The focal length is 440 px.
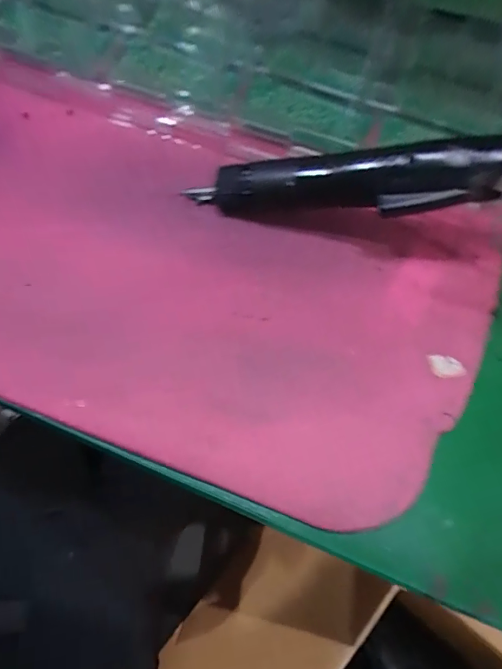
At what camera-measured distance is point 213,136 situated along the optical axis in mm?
383

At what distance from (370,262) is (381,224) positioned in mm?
37

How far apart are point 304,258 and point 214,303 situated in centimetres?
7.6

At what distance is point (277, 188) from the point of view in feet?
1.092

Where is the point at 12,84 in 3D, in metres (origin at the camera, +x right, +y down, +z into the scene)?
(-0.208, -0.213, 0.407)

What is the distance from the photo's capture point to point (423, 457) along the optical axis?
0.280 meters

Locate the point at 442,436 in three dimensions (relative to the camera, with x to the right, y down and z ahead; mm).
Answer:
(128, 70, 290)

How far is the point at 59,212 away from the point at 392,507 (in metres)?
0.334

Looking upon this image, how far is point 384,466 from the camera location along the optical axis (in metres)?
0.270

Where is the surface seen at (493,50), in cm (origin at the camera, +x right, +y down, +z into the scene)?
(22.2, -25.7, 44.6)

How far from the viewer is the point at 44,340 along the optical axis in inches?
11.87

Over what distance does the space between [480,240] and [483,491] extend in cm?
19.3

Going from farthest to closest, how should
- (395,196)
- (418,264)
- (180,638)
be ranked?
(180,638) > (418,264) > (395,196)

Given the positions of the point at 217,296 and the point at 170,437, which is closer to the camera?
the point at 170,437

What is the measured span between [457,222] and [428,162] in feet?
0.279

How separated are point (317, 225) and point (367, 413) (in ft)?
0.525

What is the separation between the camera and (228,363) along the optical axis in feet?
0.998

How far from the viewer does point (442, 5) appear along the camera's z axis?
1.484 ft

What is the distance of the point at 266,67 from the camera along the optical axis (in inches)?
16.32

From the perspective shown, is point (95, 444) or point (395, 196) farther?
point (395, 196)

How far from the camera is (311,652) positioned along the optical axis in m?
0.466

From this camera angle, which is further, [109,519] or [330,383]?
[109,519]

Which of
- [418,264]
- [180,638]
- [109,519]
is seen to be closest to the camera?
[418,264]
